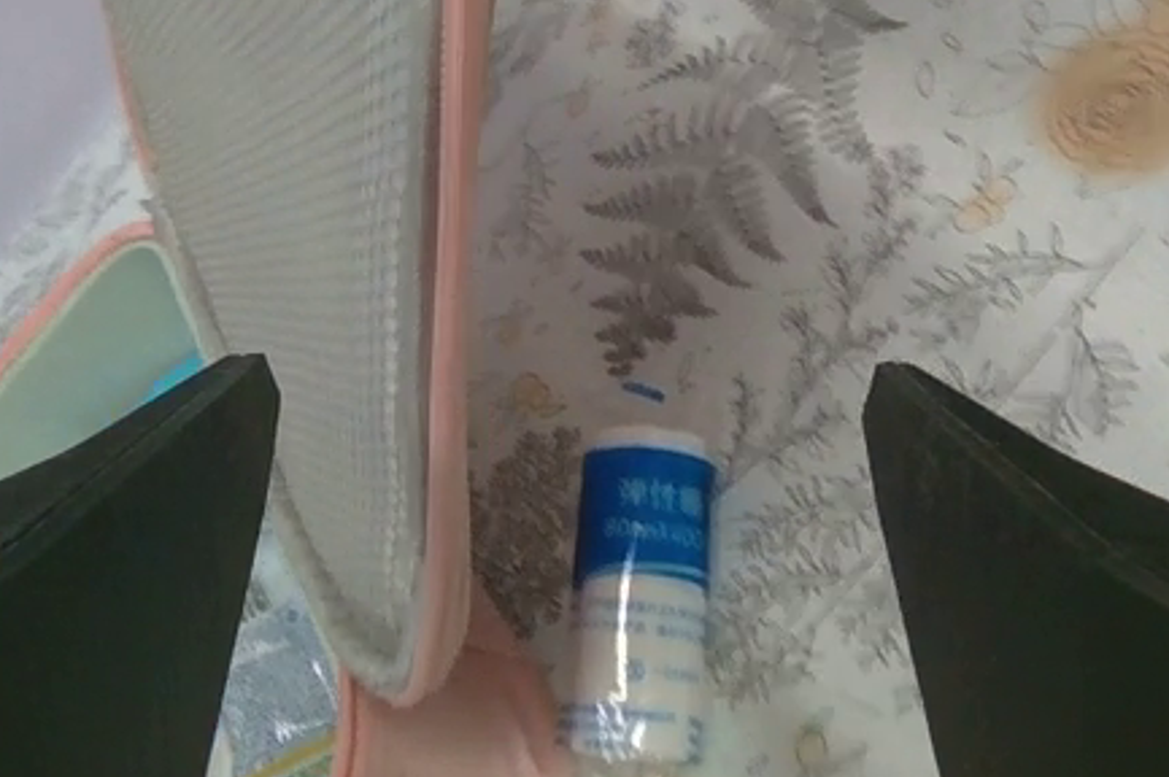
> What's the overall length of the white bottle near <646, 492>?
Approx. 81 mm
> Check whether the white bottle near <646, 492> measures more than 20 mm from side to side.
Yes
